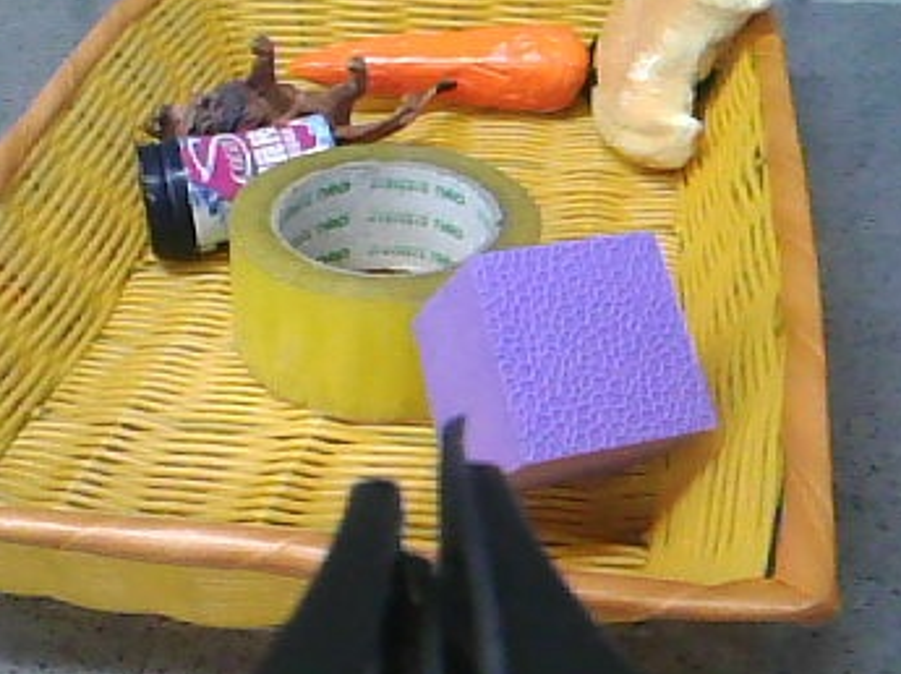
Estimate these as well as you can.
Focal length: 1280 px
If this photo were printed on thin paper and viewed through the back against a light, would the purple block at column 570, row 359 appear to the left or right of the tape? Left
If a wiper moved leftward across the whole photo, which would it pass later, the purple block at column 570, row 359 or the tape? The tape
